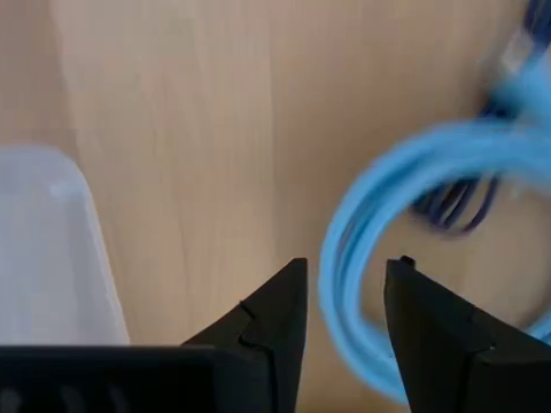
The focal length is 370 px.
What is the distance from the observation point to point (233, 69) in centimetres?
16.6

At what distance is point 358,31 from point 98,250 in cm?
16.6

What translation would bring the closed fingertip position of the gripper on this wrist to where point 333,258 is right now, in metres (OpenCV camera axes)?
(0.006, 0.003, 0.058)

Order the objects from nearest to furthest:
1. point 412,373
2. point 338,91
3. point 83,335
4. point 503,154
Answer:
point 412,373
point 503,154
point 338,91
point 83,335

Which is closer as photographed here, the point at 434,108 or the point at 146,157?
the point at 434,108

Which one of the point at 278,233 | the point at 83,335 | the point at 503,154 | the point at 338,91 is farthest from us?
the point at 83,335

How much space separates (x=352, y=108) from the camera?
16.4 centimetres

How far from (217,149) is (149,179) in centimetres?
3.7

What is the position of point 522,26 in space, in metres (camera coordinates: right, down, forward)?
(0.103, -0.075, 0.145)

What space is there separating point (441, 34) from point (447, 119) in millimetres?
36

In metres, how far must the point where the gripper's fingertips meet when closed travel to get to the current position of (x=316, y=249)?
0.077

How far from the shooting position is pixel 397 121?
163mm

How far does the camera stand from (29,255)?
208 millimetres

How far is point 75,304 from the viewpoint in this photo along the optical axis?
213 millimetres

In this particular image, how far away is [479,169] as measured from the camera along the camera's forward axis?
0.144m

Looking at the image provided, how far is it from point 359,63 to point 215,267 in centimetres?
12.1

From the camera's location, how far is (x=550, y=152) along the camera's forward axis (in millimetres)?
138

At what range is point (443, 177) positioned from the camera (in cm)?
14.7

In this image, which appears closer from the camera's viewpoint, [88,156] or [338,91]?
[338,91]

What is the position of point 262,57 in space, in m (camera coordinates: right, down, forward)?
(-0.005, -0.065, 0.163)

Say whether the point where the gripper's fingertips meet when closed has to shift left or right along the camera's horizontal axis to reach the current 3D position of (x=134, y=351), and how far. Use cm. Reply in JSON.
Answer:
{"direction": "left", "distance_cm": 3.5}

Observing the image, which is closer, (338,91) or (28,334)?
(338,91)

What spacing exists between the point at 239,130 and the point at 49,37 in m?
0.091

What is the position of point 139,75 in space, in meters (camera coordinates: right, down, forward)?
(-0.060, -0.059, 0.172)

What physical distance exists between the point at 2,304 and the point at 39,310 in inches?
0.80

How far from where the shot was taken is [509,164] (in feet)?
0.464

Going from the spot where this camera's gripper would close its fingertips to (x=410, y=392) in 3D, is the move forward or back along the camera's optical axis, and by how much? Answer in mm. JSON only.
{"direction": "back", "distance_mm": 26}
